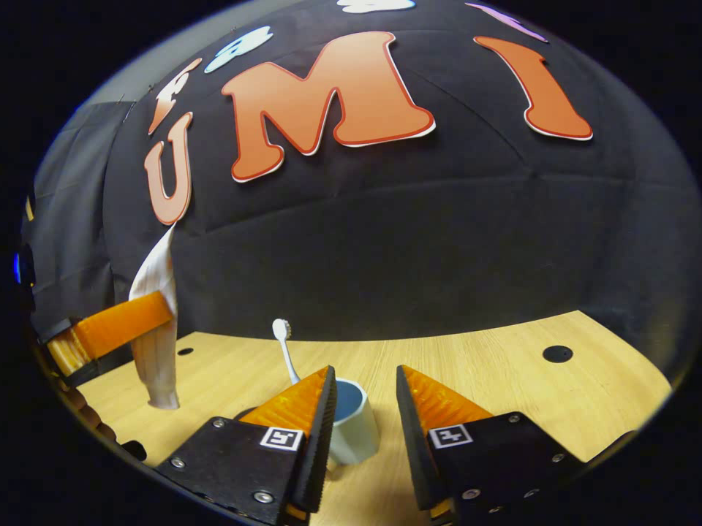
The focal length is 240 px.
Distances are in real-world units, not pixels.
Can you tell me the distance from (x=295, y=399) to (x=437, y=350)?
13.74 inches

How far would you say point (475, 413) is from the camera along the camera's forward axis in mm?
74

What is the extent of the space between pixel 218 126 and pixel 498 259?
62.8cm

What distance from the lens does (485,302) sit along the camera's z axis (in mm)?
372

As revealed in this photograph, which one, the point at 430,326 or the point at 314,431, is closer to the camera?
the point at 314,431

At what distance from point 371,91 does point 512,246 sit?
1.203ft

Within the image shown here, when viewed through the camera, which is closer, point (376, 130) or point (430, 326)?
point (376, 130)

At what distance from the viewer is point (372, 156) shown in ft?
1.080

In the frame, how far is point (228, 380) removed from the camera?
0.368 metres

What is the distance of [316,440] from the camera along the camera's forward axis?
2.69 inches

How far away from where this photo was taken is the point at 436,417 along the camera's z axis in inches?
3.06

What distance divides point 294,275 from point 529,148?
500 millimetres

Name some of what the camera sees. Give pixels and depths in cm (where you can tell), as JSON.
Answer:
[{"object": "white toothbrush", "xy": [287, 356]}, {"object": "white toothpaste tube", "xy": [155, 358]}, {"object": "wooden desktop", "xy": [506, 394], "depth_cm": 21.2}, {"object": "pale blue cup", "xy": [354, 431]}]

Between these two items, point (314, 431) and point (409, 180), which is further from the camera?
point (409, 180)

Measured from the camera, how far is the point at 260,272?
1.566ft

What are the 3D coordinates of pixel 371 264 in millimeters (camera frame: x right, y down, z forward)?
(35, 2, 404)

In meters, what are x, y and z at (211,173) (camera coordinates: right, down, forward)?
(-0.306, -0.224, 0.415)

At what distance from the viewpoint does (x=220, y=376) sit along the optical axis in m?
0.385
